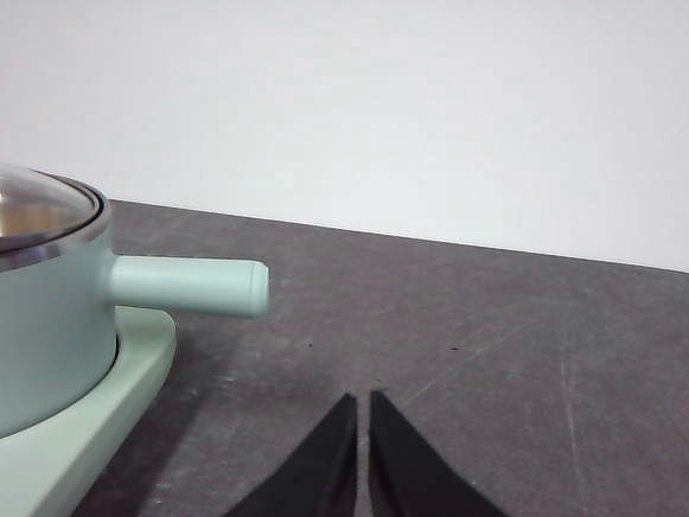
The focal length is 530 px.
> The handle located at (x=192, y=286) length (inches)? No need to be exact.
I'd say 3 in.
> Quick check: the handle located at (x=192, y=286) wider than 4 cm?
no
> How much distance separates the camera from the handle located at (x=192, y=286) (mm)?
It's 272 mm away.
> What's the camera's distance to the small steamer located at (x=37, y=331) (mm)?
The depth is 237 mm.
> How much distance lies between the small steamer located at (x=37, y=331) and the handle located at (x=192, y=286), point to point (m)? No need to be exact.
It's about 0.07 m.
